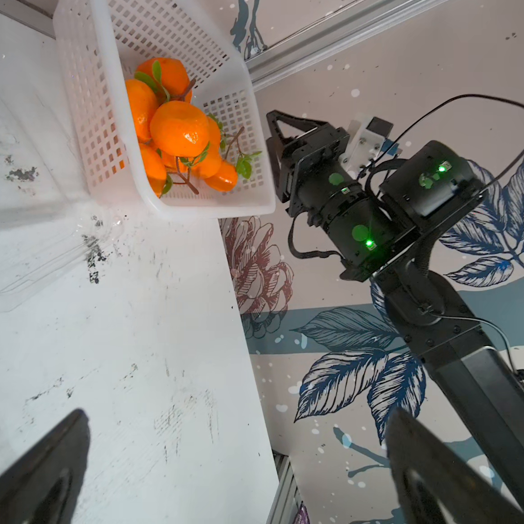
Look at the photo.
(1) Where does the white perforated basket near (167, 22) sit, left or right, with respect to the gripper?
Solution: left
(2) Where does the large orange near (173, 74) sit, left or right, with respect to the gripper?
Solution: left
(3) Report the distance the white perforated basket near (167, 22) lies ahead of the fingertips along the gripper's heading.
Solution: 409 mm
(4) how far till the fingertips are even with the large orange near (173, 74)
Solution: 372 mm
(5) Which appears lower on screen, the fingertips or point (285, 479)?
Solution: point (285, 479)
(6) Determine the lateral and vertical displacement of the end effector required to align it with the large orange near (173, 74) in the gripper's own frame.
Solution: 79 mm to the left, 100 mm up
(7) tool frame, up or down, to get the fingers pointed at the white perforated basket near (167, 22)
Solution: up
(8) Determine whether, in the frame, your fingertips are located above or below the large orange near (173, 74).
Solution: below
